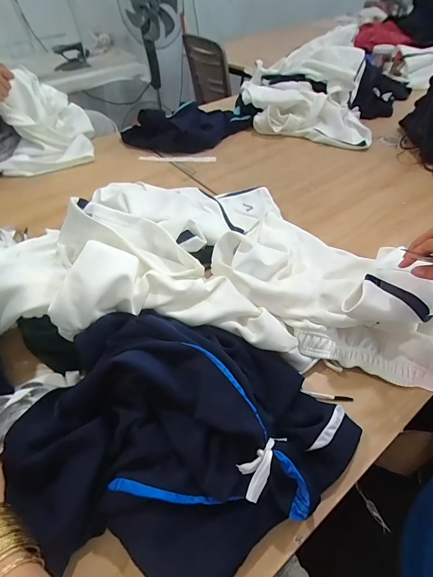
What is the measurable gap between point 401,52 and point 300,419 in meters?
1.600

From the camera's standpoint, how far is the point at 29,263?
49.1 centimetres

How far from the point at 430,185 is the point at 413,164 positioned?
10.7cm

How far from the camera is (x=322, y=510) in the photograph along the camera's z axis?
1.133 feet

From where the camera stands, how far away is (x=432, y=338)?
1.369 feet

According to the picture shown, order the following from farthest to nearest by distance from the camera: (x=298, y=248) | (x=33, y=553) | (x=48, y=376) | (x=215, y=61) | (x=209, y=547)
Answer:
(x=215, y=61), (x=298, y=248), (x=48, y=376), (x=209, y=547), (x=33, y=553)

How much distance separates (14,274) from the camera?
46.2cm

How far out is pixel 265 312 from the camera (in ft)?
1.533

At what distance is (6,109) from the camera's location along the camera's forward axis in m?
0.929

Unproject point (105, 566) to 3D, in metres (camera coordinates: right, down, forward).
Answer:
(-0.121, 0.305, 0.332)

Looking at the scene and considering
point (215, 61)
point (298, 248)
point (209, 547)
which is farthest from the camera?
point (215, 61)

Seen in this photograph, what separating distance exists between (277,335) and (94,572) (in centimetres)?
34.7

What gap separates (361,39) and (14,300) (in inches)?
70.99

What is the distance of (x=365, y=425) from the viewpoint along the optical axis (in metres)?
0.405

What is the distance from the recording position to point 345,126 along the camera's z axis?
97.0cm

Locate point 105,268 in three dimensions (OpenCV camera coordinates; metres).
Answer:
(-0.154, -0.027, 0.425)

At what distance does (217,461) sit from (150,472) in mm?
76

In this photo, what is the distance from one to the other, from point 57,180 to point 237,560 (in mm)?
984

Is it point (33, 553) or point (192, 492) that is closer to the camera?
point (33, 553)

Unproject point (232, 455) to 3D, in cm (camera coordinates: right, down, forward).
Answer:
(1.8, 18.8, 33.8)

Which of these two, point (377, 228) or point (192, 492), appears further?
point (377, 228)

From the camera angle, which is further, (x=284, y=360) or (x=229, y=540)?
(x=284, y=360)

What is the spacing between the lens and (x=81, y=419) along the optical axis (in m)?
0.357
